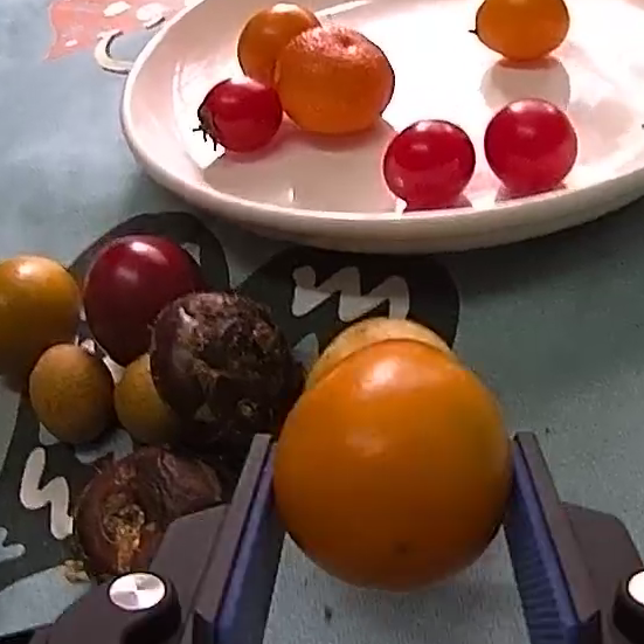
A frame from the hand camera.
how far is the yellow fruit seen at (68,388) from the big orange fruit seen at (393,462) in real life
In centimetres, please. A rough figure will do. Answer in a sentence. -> The big orange fruit seen at (393,462) and the yellow fruit seen at (68,388) sit about 13 cm from each other.
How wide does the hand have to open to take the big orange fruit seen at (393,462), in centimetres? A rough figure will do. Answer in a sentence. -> The big orange fruit seen at (393,462) is approximately 4 cm in width.
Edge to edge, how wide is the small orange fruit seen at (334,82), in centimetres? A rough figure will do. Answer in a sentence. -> The small orange fruit seen at (334,82) is approximately 4 cm in width.
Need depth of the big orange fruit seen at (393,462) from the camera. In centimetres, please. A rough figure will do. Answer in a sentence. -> The depth of the big orange fruit seen at (393,462) is 10 cm.
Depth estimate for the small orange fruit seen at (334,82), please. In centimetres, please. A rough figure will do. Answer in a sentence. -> The camera sees the small orange fruit seen at (334,82) at a depth of 25 cm.
